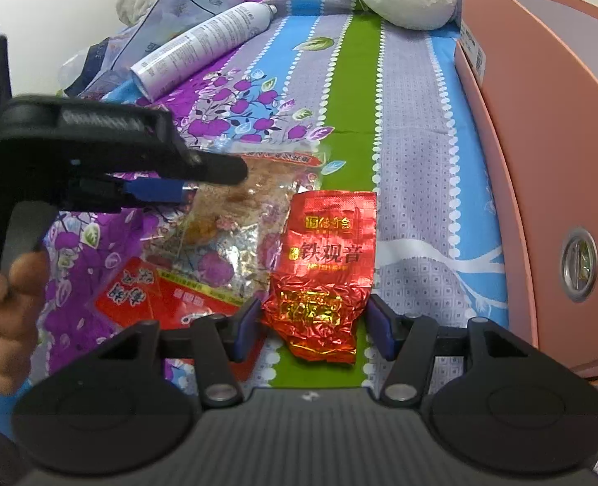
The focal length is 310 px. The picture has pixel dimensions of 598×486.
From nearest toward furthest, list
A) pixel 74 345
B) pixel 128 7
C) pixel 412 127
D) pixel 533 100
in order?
pixel 533 100
pixel 74 345
pixel 412 127
pixel 128 7

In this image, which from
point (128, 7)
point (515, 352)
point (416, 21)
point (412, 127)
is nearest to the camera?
point (515, 352)

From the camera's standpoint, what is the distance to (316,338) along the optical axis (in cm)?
12.7

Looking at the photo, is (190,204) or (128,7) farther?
(128,7)

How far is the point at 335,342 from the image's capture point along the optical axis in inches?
4.93

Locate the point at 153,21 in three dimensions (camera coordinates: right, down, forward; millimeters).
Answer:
(-191, -279, 282)

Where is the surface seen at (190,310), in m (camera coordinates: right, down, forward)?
(-0.065, 0.040, 0.171)

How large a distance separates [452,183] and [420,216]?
38 mm

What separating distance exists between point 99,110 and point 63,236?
8.28 inches

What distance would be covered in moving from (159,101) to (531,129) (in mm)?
373

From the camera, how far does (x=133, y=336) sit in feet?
0.255

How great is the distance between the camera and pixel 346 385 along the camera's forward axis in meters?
0.136

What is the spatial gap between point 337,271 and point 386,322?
0.141 ft

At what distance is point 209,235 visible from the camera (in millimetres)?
195

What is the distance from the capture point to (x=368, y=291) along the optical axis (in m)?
0.132

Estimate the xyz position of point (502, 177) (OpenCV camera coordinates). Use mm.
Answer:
(124, -39, 154)

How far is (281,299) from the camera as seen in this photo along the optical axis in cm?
13.6

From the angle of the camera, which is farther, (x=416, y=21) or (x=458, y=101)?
(x=416, y=21)

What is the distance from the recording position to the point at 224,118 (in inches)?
10.69

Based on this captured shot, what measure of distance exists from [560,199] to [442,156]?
0.382ft

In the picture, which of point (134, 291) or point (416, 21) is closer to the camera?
point (134, 291)

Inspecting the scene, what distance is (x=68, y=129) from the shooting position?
76 mm

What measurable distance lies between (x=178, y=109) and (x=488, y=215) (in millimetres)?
309
